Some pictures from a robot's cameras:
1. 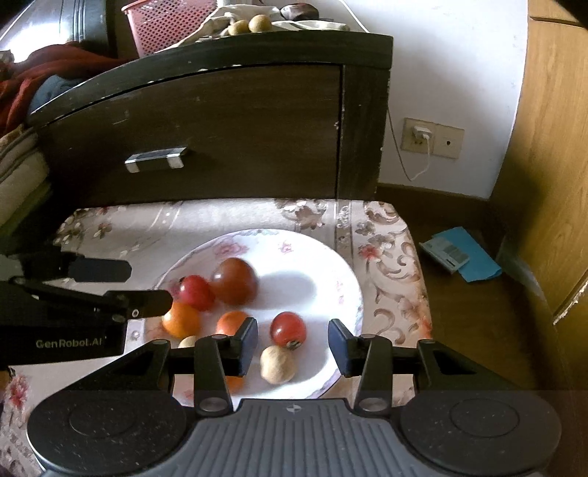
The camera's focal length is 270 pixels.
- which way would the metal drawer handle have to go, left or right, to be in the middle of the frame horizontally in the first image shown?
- right
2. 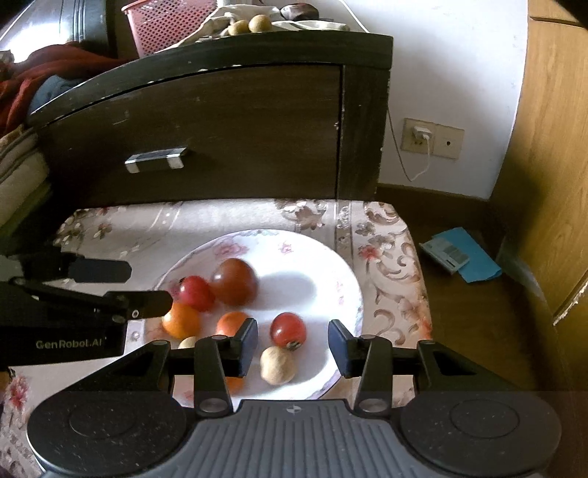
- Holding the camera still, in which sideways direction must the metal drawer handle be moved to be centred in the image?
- right
